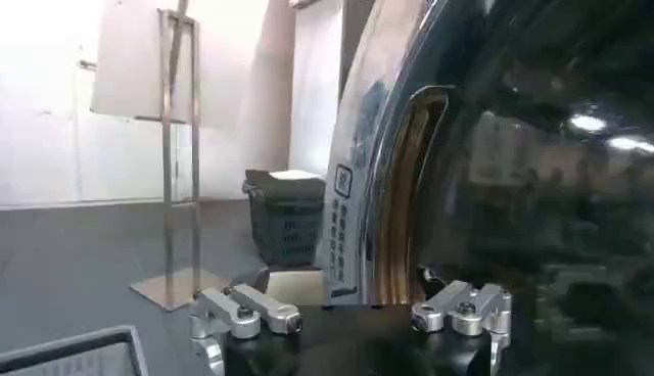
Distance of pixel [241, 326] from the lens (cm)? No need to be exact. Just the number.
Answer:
13
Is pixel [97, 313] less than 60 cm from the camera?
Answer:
no
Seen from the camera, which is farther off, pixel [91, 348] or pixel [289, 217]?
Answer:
pixel [289, 217]
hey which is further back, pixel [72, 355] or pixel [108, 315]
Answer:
pixel [108, 315]
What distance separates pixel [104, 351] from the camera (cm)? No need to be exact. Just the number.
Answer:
65
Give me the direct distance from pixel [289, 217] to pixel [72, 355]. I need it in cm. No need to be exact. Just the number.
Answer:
100
